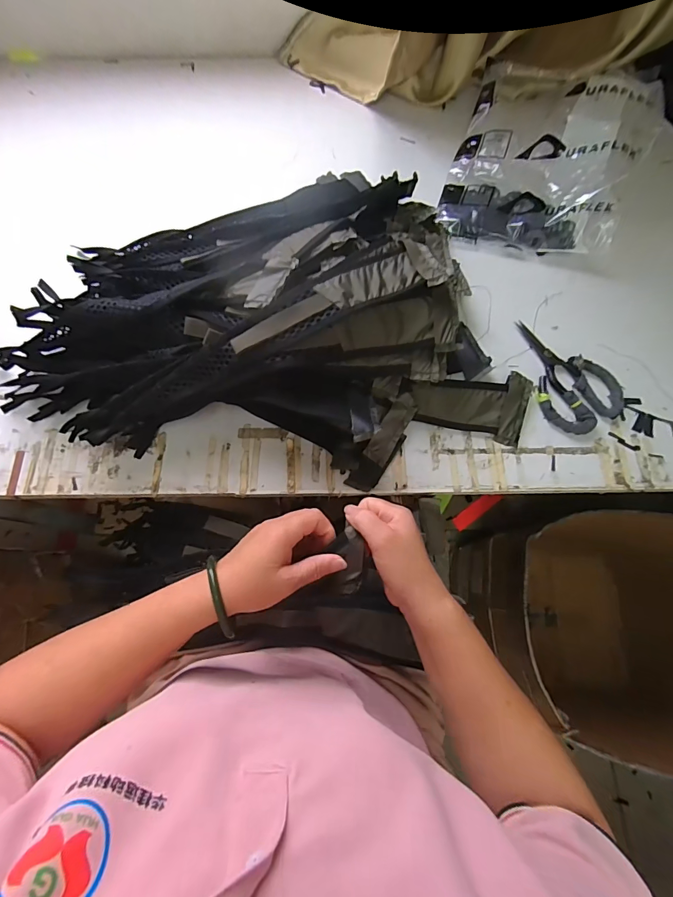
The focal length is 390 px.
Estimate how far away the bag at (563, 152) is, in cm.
61.8
